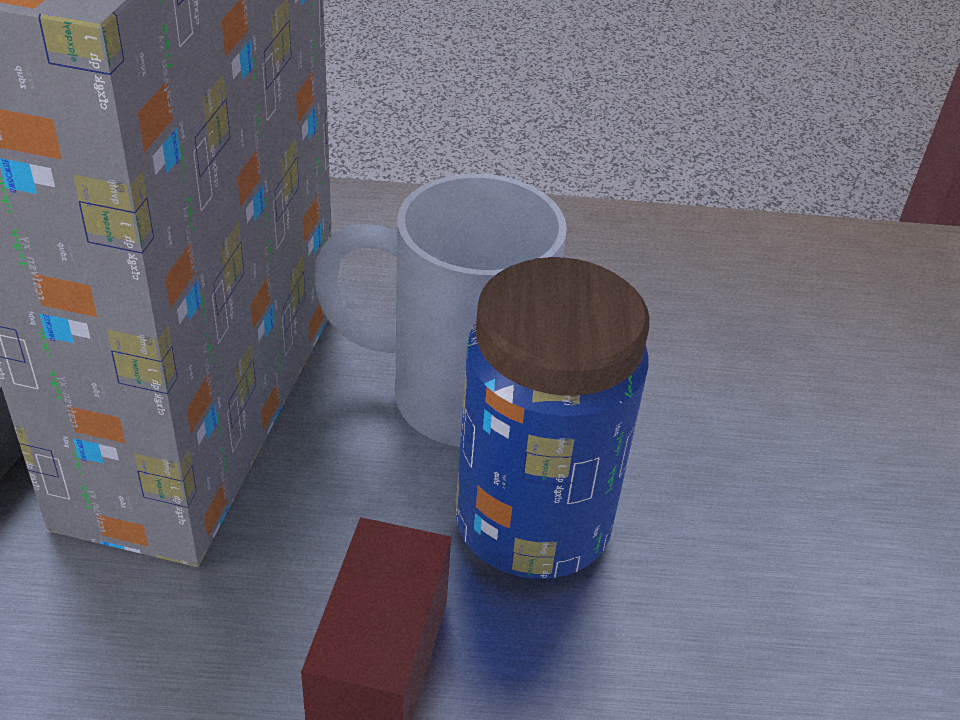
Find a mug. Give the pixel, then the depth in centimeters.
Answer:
[438, 289], 43.7 centimeters

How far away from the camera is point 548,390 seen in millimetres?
372

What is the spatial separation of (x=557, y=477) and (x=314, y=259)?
0.170 meters

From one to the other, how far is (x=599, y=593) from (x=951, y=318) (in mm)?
260

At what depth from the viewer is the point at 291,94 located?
432 mm

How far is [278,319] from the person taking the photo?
0.472m

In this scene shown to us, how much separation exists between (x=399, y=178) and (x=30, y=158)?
1387 mm

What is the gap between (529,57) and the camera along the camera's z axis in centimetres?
198.3

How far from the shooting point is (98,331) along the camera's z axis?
0.361 meters

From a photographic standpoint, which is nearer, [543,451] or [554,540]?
[543,451]

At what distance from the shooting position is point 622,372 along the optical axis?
1.232 ft

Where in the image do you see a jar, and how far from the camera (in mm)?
(549, 414), 376 mm

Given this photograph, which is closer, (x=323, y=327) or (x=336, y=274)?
(x=336, y=274)

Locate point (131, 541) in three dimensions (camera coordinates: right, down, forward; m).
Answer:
(-0.133, 0.069, 0.437)

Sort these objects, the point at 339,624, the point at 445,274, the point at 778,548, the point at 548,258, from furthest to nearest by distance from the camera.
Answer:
the point at 778,548 → the point at 445,274 → the point at 548,258 → the point at 339,624

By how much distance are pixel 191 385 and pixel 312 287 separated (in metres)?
0.127

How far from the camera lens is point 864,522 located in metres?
0.475

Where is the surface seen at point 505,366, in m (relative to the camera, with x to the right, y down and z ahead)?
(0.008, 0.002, 0.374)

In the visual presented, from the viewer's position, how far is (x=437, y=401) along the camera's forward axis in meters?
0.478
